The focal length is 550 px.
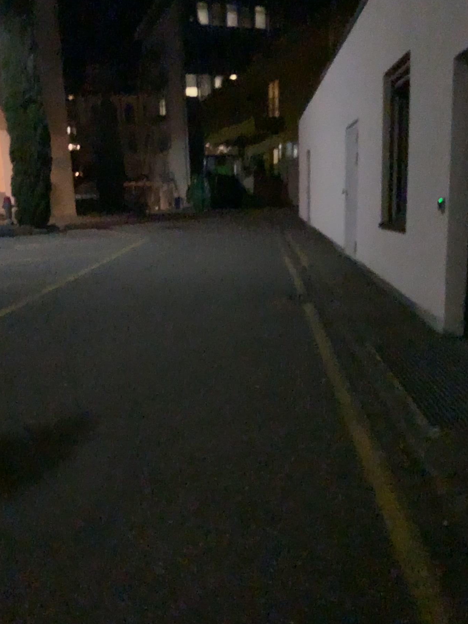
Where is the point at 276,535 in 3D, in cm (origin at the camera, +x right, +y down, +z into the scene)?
(17, 88, 220)

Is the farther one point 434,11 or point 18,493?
point 434,11

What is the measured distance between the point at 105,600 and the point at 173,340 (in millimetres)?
2968

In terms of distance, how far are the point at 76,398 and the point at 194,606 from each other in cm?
200

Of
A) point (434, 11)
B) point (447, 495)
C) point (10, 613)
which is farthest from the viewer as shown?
point (434, 11)

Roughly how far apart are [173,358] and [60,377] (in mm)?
853

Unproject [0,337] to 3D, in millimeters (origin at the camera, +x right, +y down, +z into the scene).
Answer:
(-2048, 225, 4818)

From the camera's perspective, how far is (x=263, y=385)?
375cm

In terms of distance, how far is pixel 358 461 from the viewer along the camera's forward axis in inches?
107

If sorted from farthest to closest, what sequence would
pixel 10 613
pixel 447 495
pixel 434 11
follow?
1. pixel 434 11
2. pixel 447 495
3. pixel 10 613

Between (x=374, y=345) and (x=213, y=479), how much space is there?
88.4 inches

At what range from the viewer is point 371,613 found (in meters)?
1.81

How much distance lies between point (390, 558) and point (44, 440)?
1864mm

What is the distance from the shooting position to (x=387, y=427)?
3.14 metres

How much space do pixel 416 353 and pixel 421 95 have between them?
86.1 inches

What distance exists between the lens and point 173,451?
2879 mm

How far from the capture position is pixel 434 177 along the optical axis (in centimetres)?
445

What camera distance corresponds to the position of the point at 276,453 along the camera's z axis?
2.86 metres

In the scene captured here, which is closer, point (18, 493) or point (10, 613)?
point (10, 613)

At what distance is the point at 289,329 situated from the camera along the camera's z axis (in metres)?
4.90

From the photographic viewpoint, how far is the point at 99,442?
117 inches

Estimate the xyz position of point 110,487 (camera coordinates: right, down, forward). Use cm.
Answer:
(-56, 80, 253)
